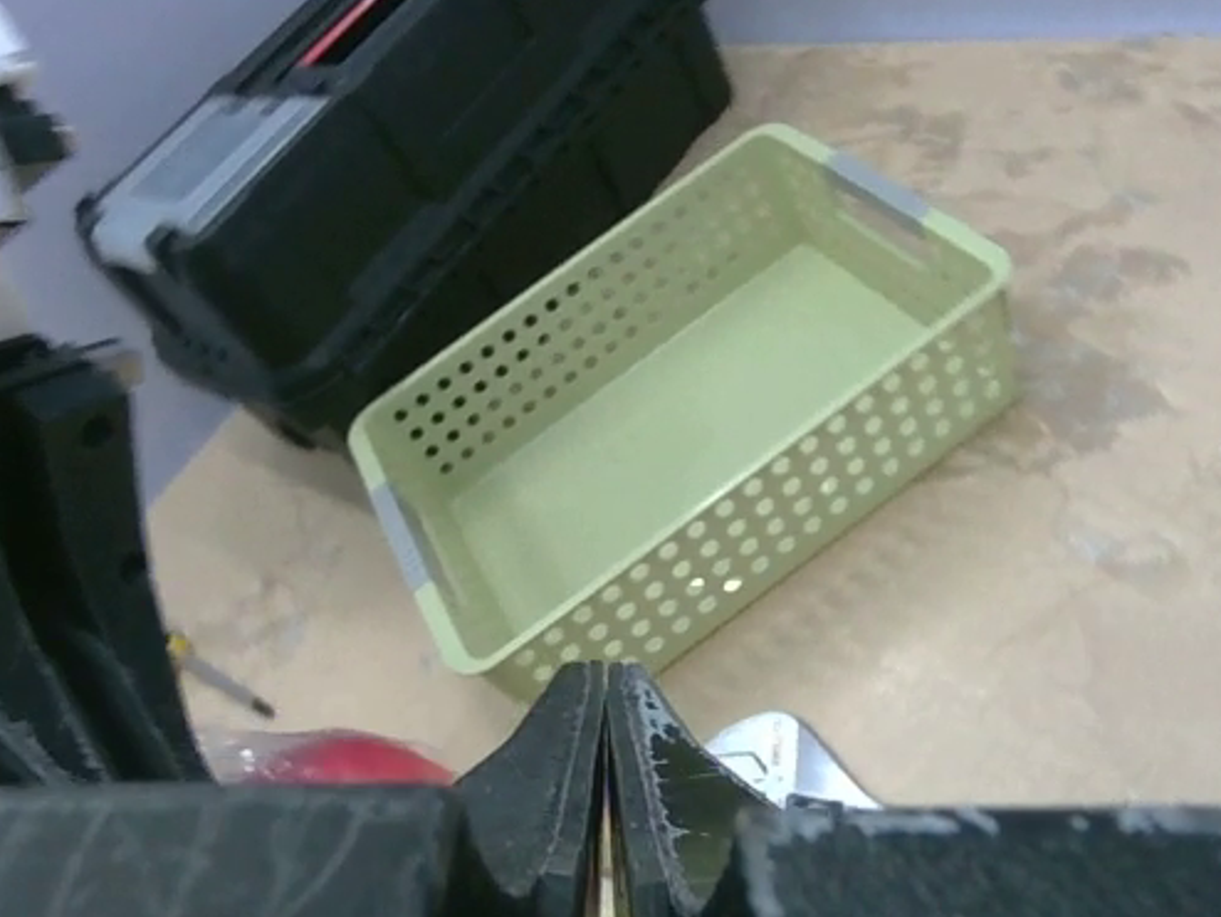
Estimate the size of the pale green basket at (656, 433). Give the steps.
True size ~ 29.4 cm
Edge pixels: (421, 606), (949, 218)
Size in pixels = sqrt((949 - 421)**2 + (606 - 218)**2) = 655 px
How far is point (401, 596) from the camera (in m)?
0.612
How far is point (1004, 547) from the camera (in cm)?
46.3
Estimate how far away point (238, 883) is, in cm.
3.2
